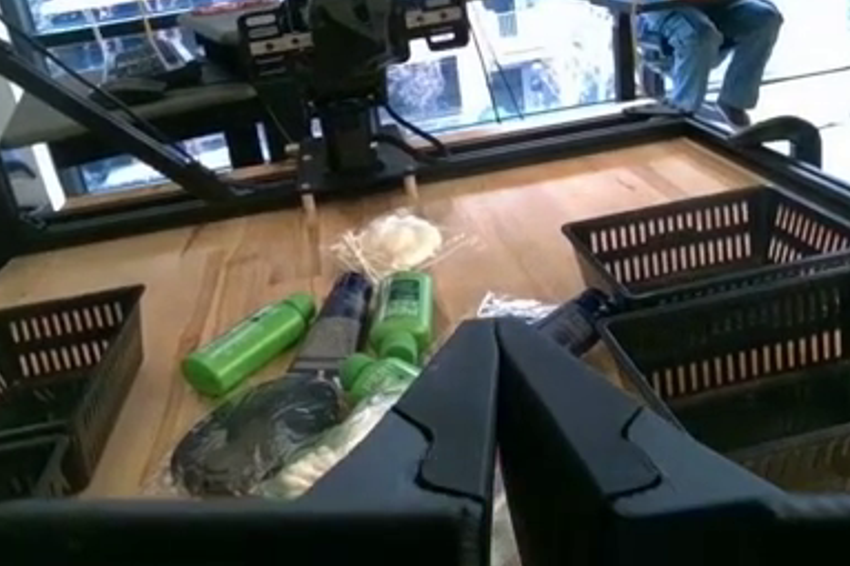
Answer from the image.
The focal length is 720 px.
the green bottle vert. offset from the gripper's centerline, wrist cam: 17.9 centimeters down
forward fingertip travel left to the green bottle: 30.2 centimeters
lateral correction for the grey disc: 10.7 centimeters left
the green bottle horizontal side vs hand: Left
